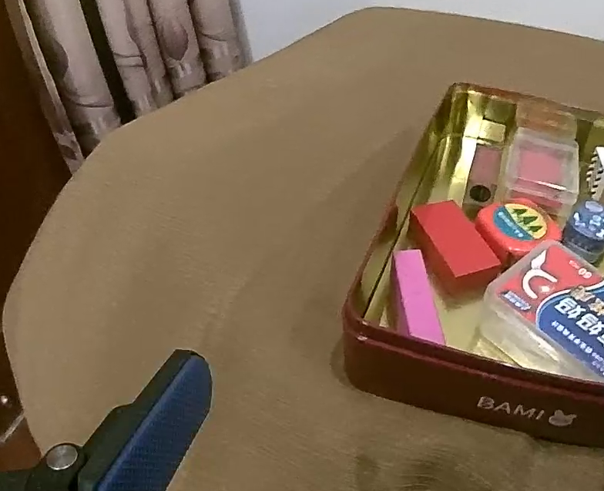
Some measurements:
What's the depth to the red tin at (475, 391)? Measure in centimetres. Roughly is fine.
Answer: 17 centimetres.
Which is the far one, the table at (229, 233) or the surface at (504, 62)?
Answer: The surface at (504, 62).
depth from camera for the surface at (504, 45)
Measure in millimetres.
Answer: 518 millimetres.
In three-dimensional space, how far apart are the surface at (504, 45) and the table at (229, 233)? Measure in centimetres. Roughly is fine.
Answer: 44 centimetres.
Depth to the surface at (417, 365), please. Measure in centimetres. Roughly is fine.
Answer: 18 centimetres.
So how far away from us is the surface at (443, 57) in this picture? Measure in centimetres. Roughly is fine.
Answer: 50 centimetres.
